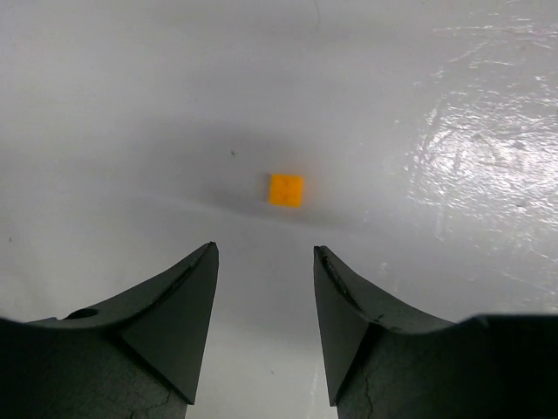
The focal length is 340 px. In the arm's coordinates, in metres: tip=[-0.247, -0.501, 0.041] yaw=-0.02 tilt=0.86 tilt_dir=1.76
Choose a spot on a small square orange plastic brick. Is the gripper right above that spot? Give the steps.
Small square orange plastic brick: pixel (287, 188)
Going straight down, the gripper lands at: (284, 241)
Error right in the picture ≈ 0.002 m
Error up in the picture ≈ 0.028 m
Picture right, in the arm's axes = (cos(yaw), sin(yaw)) = (cos(-0.02), sin(-0.02)) = (1.000, -0.020)
Picture up, in the arm's axes = (-sin(yaw), cos(yaw)) = (0.020, 1.000)
Move = error right × picture right + error up × picture up = 0.002 × (1.000, -0.020) + 0.028 × (0.020, 1.000) = (0.003, 0.028) m
New position = tip + move = (-0.247, -0.501) + (0.003, 0.028) = (-0.244, -0.473) m
Distance to move = √(0.003² + 0.028²) = 0.028 m
Lined up (within 0.02 m)? 0.028 ≥ 0.02, so no
